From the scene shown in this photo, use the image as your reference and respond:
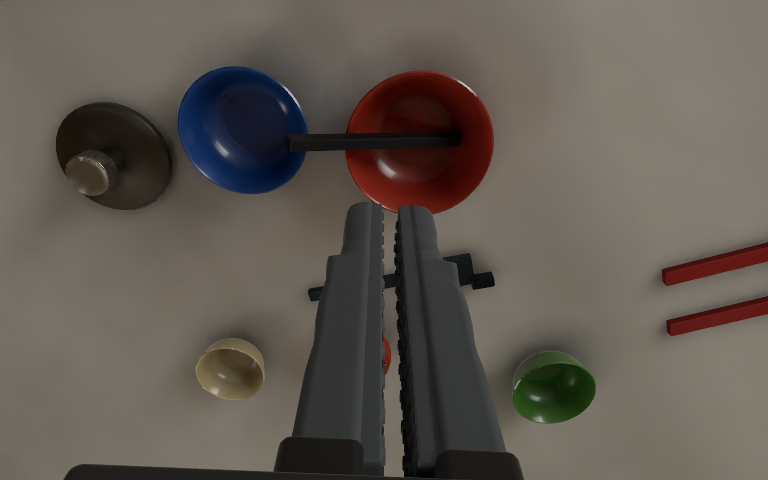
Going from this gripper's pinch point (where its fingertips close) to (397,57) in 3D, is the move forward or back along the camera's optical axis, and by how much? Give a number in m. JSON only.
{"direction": "forward", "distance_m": 0.269}

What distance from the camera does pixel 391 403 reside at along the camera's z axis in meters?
0.621

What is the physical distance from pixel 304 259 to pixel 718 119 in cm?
41.9

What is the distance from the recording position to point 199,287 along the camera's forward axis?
543 millimetres

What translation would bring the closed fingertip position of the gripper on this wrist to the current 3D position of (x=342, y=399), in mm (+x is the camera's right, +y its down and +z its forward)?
(-9, 31, -84)

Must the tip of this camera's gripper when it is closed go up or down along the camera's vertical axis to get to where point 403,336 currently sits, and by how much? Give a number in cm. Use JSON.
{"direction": "down", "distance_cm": 2.6}

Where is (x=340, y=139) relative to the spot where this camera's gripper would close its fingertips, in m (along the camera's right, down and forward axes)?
(-0.036, -0.075, 0.226)

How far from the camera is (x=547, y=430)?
64.3 cm

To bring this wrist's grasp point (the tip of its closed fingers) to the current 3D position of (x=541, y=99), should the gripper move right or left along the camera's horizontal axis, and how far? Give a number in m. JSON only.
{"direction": "right", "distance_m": 0.141}

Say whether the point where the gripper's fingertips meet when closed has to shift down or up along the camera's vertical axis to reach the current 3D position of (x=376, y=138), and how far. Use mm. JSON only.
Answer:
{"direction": "up", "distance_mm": 78}

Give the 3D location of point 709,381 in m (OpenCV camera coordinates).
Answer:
(0.394, 0.171, 0.606)

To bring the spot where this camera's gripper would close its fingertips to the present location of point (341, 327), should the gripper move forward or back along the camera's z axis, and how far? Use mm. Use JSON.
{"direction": "back", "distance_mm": 66}

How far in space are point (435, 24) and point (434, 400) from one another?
401mm

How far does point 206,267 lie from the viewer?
0.532 metres

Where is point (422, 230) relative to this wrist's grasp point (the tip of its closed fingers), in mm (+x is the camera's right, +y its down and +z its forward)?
(10, 2, -22)

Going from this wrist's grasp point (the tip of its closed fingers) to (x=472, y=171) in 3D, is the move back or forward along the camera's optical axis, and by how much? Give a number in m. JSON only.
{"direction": "forward", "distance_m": 0.275}

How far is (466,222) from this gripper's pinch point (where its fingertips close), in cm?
35.1

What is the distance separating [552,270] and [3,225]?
1.866 feet

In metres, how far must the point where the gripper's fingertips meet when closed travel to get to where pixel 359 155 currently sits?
0.287

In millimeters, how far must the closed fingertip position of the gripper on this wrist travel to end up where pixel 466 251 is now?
366
